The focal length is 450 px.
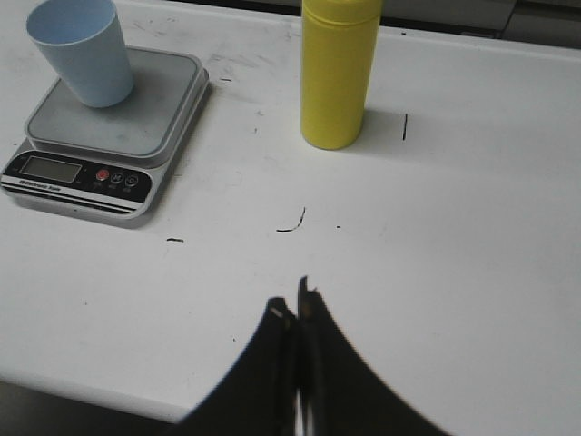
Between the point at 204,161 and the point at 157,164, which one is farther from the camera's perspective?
the point at 204,161

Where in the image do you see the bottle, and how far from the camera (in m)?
[338,74], 0.373 m

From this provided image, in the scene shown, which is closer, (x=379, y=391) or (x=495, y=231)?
(x=379, y=391)

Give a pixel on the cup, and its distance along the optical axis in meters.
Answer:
[81, 51], 0.371 meters

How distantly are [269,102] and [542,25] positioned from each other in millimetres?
338

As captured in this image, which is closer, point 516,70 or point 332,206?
point 332,206

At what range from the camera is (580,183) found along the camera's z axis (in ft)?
1.419

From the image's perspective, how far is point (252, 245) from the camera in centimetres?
40.0

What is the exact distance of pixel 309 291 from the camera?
0.374m

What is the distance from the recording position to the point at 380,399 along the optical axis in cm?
6.9

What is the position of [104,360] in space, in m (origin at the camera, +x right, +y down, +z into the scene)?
(-0.140, 0.117, 0.346)

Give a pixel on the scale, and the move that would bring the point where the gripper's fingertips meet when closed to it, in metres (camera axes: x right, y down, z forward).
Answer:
(104, 137), offset (-0.175, -0.097, 0.305)

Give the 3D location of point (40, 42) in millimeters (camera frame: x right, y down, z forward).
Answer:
(-200, -133, 364)

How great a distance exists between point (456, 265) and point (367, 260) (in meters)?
0.076

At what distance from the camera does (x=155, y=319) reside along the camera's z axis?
363 mm

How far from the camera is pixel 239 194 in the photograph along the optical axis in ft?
1.410

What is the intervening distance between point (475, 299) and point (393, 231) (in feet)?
0.286

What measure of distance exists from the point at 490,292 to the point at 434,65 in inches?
11.16

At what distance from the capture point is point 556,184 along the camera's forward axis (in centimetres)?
43.2

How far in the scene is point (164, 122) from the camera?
431 mm
